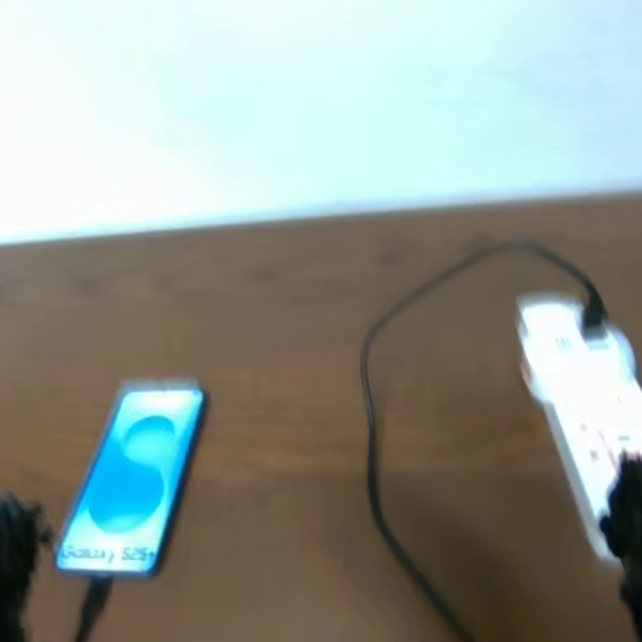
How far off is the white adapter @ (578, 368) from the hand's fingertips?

33.8 centimeters

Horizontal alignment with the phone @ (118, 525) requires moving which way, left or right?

left

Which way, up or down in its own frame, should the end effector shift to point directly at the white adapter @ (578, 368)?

down

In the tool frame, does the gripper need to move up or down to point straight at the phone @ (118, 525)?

down

